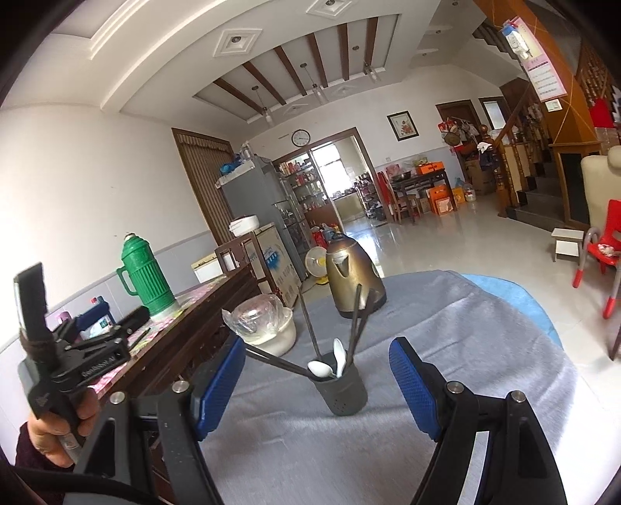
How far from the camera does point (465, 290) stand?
535 mm

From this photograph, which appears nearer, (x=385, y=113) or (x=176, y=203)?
(x=176, y=203)

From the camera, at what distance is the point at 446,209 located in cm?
357.2

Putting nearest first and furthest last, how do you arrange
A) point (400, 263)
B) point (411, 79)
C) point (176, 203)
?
1. point (176, 203)
2. point (400, 263)
3. point (411, 79)

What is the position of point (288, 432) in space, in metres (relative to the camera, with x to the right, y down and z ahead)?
(-0.047, 0.293, 0.371)

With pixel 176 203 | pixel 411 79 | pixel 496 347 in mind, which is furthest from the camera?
pixel 411 79

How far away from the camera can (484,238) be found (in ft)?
6.907

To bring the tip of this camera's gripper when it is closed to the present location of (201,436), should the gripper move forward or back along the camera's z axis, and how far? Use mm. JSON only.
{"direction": "back", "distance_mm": 66}

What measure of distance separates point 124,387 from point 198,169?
2924 millimetres

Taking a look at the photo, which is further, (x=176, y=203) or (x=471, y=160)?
(x=471, y=160)

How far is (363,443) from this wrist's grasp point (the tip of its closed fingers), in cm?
29.0

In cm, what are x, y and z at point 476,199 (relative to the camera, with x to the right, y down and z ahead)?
(309.0, -141.6, 360.9)

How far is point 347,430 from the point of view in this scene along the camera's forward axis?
0.332m

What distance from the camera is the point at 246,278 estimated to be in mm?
1054

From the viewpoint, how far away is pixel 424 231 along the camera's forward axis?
3.158m

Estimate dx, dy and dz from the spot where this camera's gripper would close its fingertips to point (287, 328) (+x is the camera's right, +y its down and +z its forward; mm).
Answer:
(-74, 112, 506)

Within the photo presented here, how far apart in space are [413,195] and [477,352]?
4242mm

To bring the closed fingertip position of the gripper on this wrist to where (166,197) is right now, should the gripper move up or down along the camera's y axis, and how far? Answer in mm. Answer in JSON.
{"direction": "up", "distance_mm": 791}

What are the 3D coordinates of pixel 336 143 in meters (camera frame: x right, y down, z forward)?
(0.450, -2.607, 4.257)

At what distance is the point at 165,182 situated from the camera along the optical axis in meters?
1.950

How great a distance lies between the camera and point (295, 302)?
2568mm

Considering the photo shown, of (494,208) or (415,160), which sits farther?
(415,160)

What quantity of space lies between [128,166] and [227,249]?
1.275 metres

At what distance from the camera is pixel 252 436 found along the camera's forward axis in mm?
381

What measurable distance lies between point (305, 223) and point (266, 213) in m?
1.206

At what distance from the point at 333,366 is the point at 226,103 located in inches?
140.74

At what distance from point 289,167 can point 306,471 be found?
15.996 feet
